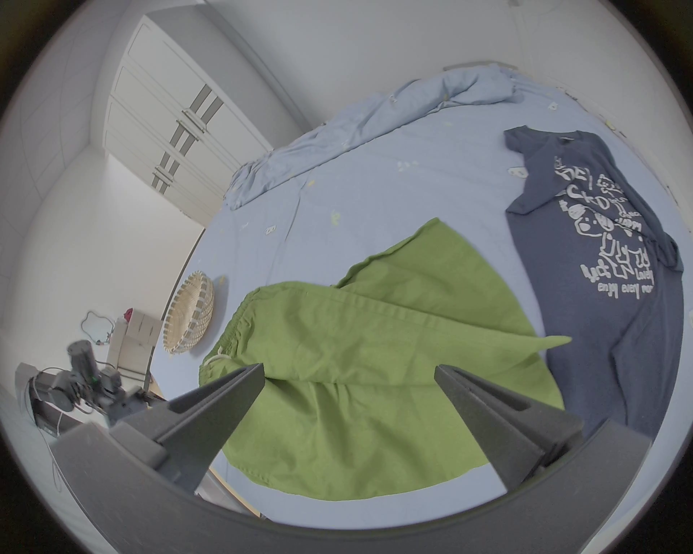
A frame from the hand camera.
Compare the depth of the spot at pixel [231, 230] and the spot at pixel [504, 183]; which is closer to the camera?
The spot at pixel [504, 183].
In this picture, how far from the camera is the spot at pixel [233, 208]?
Approximately 84.7 cm.
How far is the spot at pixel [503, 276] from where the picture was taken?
Approximately 18.2 cm.
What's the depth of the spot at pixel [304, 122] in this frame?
Approximately 128.2 cm.
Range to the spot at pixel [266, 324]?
Approximately 29.6 cm.
